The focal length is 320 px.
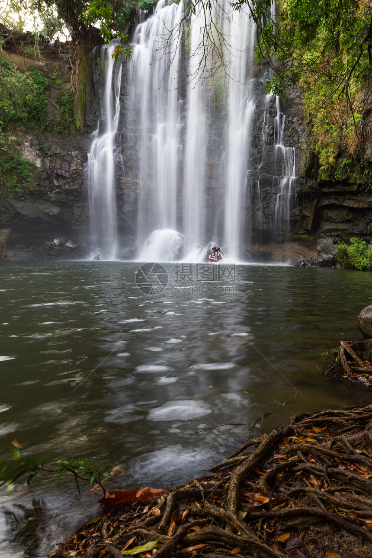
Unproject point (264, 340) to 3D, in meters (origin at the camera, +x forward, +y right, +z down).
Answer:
(5.25, 1.29, 1.01)

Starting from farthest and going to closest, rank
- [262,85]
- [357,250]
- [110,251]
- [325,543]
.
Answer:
[110,251] → [262,85] → [357,250] → [325,543]

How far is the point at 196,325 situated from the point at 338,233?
66.8 ft

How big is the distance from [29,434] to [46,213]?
2869cm

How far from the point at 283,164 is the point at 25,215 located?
2157 centimetres

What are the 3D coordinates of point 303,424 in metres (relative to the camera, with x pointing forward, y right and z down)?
(2.51, 0.92, 1.13)

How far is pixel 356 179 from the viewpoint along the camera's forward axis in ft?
64.7

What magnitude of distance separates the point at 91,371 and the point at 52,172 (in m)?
27.1

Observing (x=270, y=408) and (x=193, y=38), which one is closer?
(x=270, y=408)

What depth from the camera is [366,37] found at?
12.4 ft

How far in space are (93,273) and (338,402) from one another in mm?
14830

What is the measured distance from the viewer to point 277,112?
2453cm

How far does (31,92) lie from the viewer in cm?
2588

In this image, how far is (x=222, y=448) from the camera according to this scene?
2.49 meters

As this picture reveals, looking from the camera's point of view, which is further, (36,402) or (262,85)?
(262,85)

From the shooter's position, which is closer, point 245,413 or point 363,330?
point 245,413

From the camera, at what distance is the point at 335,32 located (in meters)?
5.16

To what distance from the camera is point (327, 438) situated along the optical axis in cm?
222

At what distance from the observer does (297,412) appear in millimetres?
2941

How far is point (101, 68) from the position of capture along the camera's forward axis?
2875 centimetres

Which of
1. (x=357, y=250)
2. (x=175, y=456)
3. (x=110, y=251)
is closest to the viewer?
(x=175, y=456)

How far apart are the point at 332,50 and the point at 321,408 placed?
890 cm

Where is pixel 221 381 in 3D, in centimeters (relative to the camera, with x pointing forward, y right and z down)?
(376, 41, 120)
